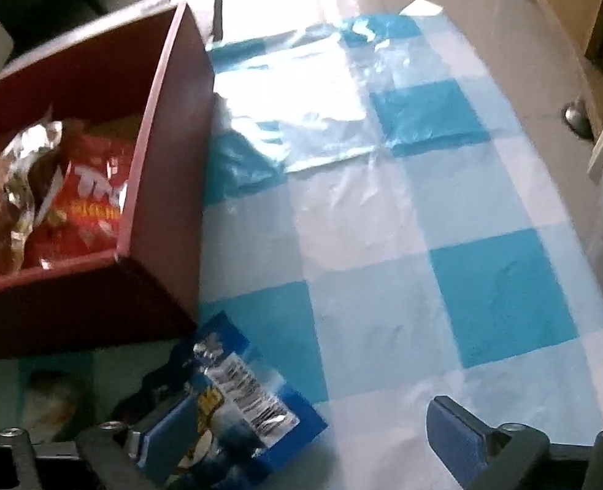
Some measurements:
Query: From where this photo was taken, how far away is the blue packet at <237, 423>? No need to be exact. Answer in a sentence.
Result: Looking through the camera, the blue packet at <237, 423> is about 16cm away.
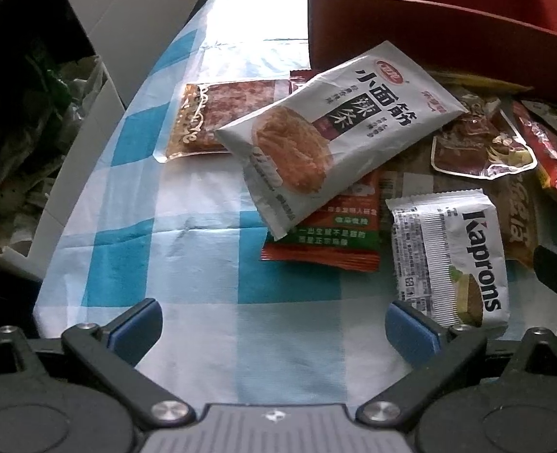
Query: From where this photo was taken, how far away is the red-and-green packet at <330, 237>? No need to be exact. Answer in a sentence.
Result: Looking through the camera, the red-and-green packet at <330, 237> is about 19cm away.
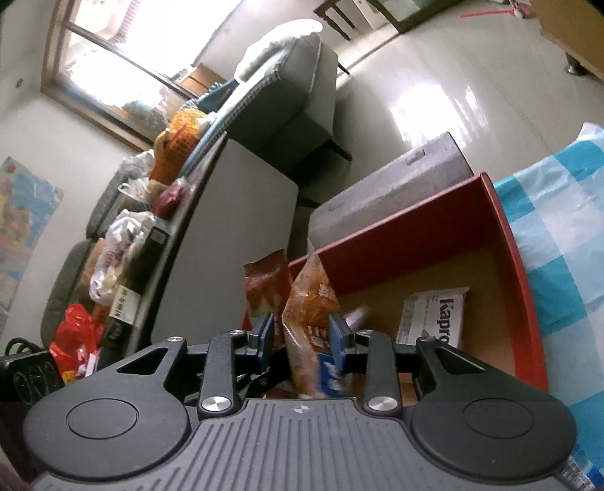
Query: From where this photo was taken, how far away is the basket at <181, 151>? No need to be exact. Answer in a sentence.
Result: Looking through the camera, the basket at <181, 151> is about 107cm away.
